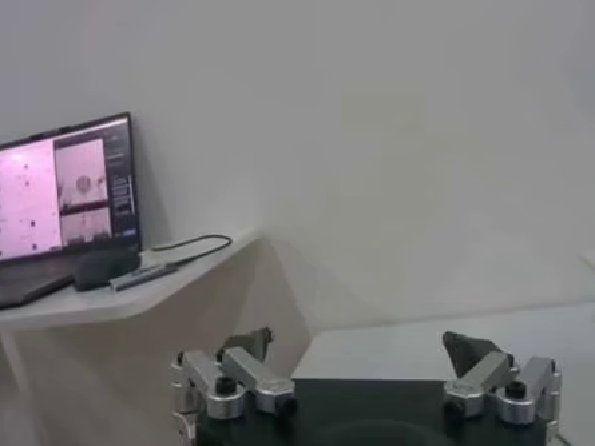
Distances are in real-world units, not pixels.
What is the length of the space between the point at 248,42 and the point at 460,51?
0.368 meters

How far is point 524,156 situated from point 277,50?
45.4 centimetres

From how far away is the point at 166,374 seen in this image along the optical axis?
3.086 ft

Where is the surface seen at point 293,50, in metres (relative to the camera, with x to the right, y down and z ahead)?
(-0.005, -0.299, 0.775)

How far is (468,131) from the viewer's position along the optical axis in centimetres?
68.6

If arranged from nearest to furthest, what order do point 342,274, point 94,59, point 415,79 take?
point 415,79
point 342,274
point 94,59

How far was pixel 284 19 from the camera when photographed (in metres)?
0.774

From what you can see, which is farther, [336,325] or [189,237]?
[189,237]

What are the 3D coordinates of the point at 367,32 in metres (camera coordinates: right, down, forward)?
(0.116, -0.313, 0.726)

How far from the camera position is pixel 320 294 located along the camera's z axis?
80.6 centimetres

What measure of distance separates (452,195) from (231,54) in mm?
466

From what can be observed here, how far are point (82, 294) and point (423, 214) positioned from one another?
0.517m

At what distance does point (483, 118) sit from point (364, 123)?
19.2 cm

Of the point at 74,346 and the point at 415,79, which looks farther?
the point at 74,346

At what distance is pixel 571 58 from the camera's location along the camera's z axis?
62.1 centimetres

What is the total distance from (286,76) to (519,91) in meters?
0.385

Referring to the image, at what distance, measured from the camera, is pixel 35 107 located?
39.05 inches

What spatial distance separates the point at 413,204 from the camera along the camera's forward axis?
729mm

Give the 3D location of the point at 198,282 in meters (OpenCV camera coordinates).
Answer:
(-0.192, 0.118, 0.888)

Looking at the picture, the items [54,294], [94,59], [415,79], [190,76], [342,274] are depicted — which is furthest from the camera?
[94,59]

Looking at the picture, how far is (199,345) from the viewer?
0.904 m

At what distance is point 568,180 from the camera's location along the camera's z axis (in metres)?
0.641

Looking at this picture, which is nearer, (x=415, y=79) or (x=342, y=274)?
(x=415, y=79)
